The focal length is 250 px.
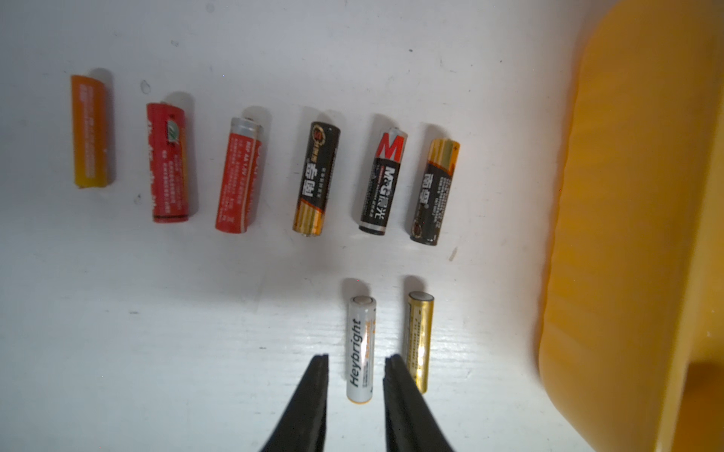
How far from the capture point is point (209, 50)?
11.7 cm

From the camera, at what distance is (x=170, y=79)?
0.12m

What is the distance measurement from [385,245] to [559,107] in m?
0.12

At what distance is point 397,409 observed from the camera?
7.4 cm

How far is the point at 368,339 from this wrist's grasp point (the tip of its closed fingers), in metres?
0.03

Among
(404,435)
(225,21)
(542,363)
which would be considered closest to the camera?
(404,435)

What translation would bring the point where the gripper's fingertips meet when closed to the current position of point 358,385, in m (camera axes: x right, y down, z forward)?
(0.000, 0.027, 0.033)

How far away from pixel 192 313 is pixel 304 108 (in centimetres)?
11.1

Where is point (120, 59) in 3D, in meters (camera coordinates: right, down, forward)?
(-0.107, -0.068, 0.114)

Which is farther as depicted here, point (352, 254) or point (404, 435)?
point (352, 254)

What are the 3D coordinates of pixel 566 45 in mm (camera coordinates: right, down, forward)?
(110, -88, 134)

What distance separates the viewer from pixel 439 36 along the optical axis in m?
0.13

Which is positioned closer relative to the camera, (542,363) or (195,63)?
(195,63)

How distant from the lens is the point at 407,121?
13.0 centimetres

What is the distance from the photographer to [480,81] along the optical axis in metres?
0.13

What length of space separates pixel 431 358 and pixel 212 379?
118 mm

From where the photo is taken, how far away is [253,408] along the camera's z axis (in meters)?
0.14

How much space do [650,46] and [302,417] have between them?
17.2cm

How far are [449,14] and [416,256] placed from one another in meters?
0.12

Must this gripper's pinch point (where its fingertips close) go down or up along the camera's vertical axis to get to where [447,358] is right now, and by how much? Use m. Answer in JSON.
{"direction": "down", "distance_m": 0.023}

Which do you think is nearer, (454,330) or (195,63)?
(195,63)

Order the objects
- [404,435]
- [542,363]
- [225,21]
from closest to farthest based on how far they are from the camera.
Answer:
[404,435]
[225,21]
[542,363]

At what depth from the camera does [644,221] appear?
9.1cm

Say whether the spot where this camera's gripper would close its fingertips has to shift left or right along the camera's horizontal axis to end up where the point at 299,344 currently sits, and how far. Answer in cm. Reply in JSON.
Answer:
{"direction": "left", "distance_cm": 3.1}

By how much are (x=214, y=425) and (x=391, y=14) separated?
217mm

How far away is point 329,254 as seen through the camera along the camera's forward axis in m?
0.13

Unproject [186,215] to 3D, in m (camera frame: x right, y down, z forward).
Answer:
(-0.079, -0.003, 0.117)
